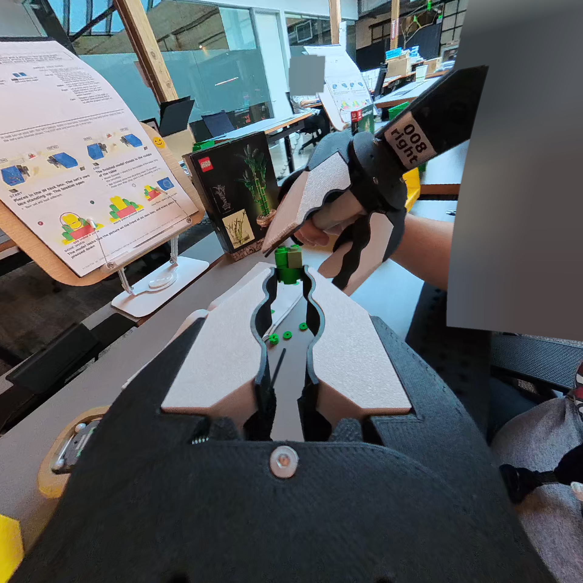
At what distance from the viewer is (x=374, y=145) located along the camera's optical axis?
0.680ft

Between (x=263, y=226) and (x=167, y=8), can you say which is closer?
(x=263, y=226)

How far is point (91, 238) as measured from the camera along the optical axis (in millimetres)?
453

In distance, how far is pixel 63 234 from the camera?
1.402ft

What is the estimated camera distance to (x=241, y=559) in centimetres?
3.9

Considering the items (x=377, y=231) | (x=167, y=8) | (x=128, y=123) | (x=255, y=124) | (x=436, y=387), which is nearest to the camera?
(x=436, y=387)

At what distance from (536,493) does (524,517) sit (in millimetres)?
24

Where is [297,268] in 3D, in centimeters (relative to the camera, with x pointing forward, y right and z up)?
(14.0, 0.3, 1.3)

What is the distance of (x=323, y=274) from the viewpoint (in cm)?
20.9

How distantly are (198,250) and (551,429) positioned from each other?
2.644 feet

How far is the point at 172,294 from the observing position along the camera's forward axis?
1.951 feet

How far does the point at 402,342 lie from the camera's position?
83 millimetres

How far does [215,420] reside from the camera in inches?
2.39

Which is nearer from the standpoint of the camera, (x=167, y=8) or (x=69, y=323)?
(x=69, y=323)

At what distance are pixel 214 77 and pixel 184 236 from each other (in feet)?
12.108

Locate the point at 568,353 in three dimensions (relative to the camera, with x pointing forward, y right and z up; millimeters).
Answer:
(403, 457, -102)

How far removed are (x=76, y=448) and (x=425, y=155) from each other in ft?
1.561

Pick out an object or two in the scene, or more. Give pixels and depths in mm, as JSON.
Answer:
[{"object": "black lego box", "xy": [233, 195], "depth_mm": 586}]
